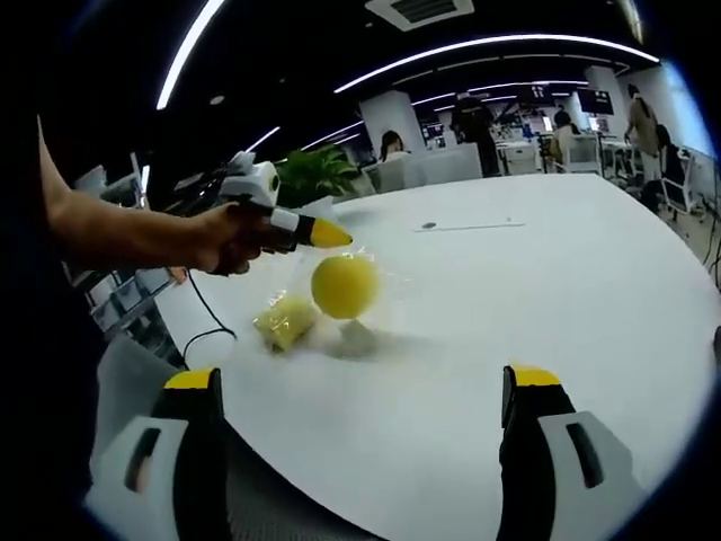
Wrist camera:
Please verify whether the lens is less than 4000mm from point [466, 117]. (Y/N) Y.
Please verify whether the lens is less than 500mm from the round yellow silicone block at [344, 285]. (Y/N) Y.
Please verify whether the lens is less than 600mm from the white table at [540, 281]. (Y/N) Y.
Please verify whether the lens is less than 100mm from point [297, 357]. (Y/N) N.
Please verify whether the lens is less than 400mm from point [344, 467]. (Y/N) Y.
